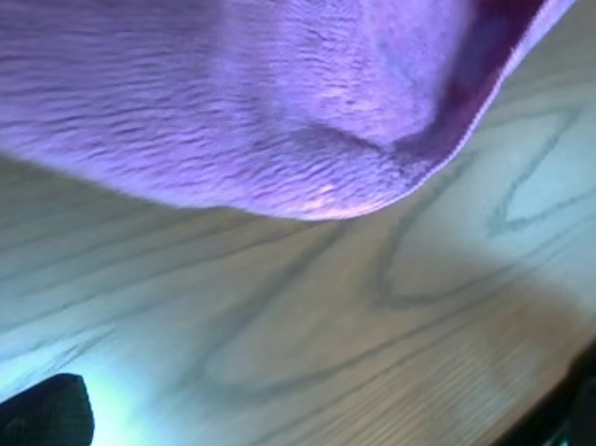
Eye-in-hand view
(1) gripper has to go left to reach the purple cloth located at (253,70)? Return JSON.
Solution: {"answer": true}
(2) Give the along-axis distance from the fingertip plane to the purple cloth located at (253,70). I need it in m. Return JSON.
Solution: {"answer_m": 0.120}
